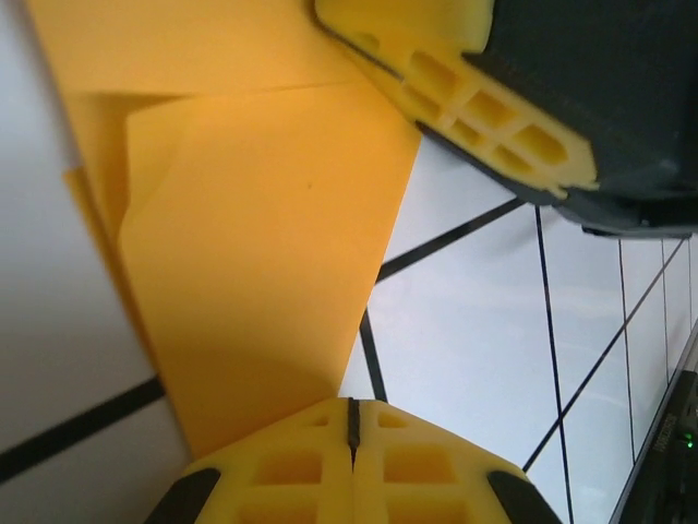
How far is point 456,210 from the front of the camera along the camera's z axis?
0.128 m

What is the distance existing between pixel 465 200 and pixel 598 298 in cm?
13.1

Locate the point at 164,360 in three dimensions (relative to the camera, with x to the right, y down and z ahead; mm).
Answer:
(-30, 16, 71)

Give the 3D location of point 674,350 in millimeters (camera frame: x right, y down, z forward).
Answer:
(269, 71, 351)

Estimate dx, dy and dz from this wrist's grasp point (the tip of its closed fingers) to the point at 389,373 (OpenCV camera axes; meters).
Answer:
(0.009, -0.006, 0.016)

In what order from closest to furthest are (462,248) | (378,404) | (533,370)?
(378,404) < (462,248) < (533,370)

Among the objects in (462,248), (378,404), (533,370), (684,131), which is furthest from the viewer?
(533,370)

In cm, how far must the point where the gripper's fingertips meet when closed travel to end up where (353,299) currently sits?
2.7

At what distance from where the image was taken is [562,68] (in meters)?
0.061

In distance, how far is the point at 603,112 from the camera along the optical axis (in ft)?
0.203

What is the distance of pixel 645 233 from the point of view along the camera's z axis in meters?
0.092

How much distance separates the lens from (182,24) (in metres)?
0.071

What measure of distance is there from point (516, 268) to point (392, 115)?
0.262 ft

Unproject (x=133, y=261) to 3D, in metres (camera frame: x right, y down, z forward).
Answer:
(-0.033, 0.000, 0.067)

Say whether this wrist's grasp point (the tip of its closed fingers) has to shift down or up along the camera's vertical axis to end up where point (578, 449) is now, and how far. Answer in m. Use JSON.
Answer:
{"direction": "down", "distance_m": 0.054}

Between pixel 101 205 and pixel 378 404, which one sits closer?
pixel 101 205

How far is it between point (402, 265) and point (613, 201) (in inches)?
1.92

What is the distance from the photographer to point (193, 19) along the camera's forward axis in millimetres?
72

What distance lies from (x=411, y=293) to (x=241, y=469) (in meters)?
0.064

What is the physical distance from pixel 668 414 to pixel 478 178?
0.310 m

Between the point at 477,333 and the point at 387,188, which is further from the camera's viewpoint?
the point at 477,333

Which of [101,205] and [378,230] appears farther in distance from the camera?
[378,230]

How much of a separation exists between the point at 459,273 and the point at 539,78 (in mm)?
75

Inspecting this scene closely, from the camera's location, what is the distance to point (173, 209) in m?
0.071

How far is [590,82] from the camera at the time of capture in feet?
0.201

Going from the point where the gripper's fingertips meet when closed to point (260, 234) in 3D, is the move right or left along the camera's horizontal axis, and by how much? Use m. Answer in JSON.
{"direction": "left", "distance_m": 0.018}

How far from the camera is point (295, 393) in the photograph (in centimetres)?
8.9
